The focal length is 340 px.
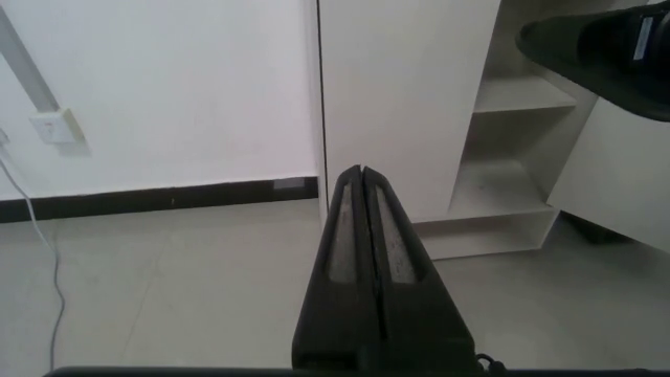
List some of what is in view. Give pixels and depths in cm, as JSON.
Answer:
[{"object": "cabinet", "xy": [407, 105], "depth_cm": 52.2}]

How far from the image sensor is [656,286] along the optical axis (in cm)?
74.3

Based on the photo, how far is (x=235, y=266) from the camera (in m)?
0.763

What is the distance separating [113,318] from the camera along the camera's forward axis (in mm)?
676

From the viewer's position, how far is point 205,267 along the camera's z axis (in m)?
0.761

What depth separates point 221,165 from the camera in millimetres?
833

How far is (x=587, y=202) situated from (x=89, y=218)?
1.129m

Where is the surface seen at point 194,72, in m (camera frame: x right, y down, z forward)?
(-0.289, -0.248, 0.701)

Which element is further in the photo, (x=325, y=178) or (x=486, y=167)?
(x=486, y=167)

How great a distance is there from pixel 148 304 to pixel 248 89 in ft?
1.623

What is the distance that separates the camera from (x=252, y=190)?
87.5 centimetres

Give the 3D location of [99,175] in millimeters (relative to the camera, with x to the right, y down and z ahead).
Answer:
(-558, -42, 806)

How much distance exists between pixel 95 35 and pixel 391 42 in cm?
56.8

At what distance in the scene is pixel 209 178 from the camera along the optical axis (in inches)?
33.33

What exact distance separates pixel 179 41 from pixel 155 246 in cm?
45.9

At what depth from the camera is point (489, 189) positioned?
739mm

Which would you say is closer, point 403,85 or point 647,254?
point 403,85

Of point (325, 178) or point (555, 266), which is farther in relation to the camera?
point (555, 266)
